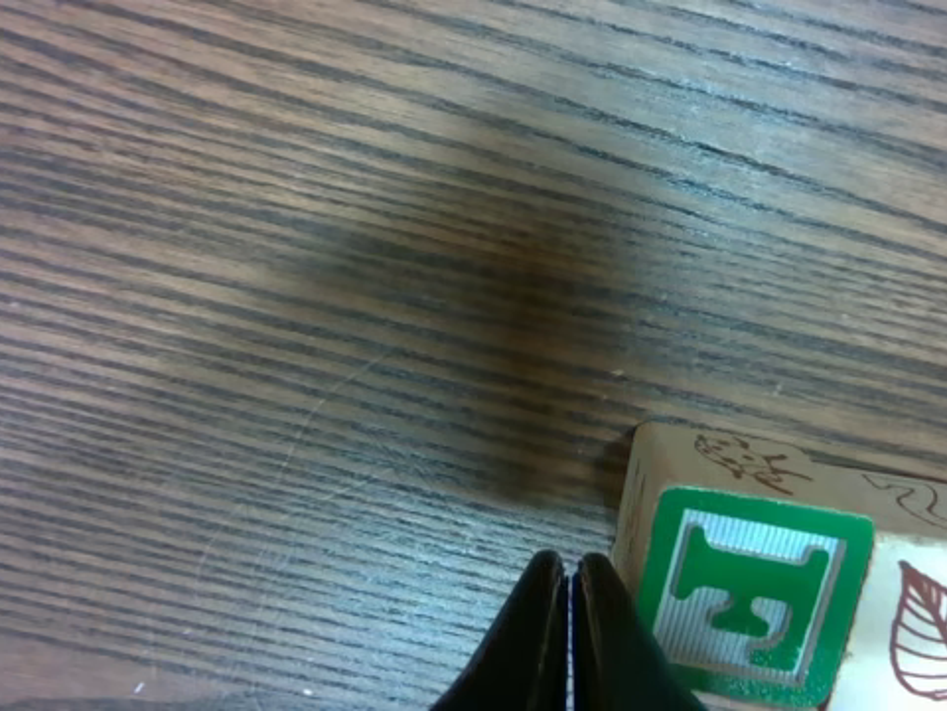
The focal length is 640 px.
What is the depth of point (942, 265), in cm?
10.8
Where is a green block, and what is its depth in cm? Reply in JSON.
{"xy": [754, 573], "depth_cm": 8.5}
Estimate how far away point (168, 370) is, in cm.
11.2
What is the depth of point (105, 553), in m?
0.118
